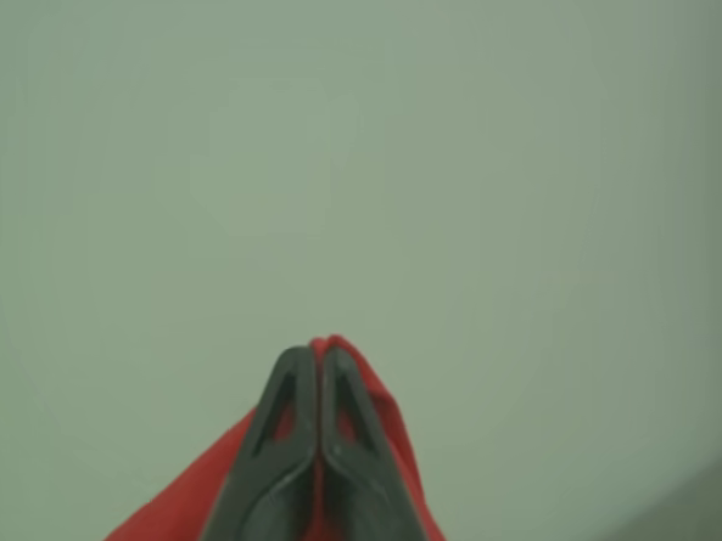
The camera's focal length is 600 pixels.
Pixel x=487, y=334 or pixel x=217, y=377, farther from camera?
pixel x=487, y=334
Judging from the image, how far is pixel x=95, y=359 from pixel x=665, y=473 in centimetres? Just the number.
77.9
Pixel x=216, y=355 and pixel x=665, y=473: which one is nearer to the camera?
pixel x=216, y=355
